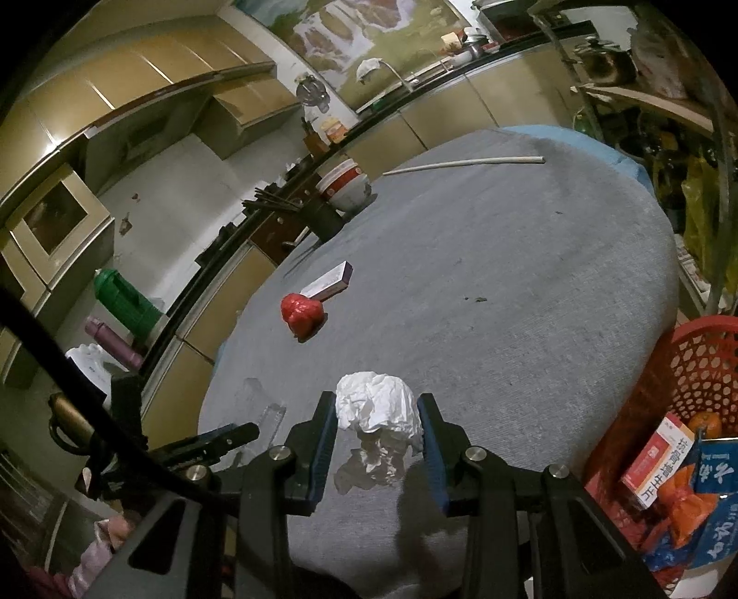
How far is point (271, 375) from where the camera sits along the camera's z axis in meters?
0.375

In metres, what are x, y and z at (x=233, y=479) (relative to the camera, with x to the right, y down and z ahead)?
(-0.042, 0.047, 0.069)

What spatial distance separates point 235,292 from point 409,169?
63.5 centimetres

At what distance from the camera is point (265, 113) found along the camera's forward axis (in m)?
1.362

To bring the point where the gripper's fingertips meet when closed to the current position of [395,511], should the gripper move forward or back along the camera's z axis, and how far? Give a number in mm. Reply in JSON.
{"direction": "forward", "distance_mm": 20}

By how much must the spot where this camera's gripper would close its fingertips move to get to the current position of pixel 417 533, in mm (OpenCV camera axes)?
(24, 85, 1)

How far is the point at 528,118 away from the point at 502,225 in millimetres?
1384

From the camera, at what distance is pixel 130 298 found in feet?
2.089

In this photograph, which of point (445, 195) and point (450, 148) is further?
point (450, 148)

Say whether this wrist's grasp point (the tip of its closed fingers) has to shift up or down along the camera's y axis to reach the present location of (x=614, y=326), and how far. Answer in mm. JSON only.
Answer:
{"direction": "up", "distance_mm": 35}

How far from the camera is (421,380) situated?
20.6 centimetres

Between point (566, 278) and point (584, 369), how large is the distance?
0.076m

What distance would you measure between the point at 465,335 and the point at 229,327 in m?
0.776

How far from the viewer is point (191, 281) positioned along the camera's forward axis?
1184mm

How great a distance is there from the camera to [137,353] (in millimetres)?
611

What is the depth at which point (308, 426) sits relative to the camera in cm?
9.7

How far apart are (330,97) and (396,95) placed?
51.0 cm

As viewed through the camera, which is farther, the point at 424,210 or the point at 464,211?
the point at 424,210

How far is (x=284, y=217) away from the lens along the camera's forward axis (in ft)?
3.411

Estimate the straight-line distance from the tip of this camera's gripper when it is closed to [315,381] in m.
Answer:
0.180

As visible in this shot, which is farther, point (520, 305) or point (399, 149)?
point (399, 149)

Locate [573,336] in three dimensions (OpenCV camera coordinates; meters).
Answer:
(0.123, 0.008, 0.142)

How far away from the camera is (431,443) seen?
0.088m

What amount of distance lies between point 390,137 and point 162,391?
158.7cm

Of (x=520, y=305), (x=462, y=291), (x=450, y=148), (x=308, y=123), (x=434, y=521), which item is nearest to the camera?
(x=434, y=521)

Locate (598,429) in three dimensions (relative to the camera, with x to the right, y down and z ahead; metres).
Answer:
(0.116, 0.055, 0.105)

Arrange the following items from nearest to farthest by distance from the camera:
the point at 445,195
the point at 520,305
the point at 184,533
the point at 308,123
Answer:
the point at 184,533 → the point at 520,305 → the point at 445,195 → the point at 308,123
